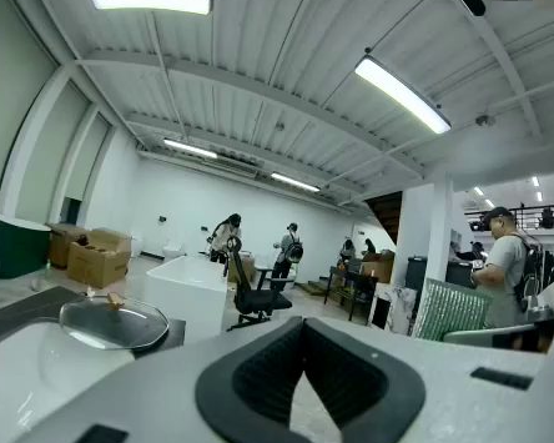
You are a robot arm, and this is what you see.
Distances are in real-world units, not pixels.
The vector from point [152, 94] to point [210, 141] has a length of 1.413 metres.
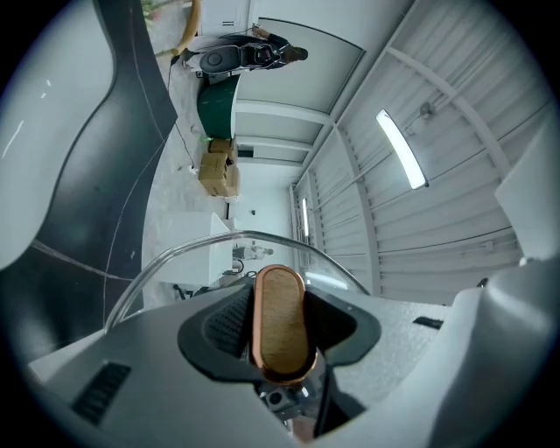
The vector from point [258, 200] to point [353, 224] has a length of 3.551 metres.
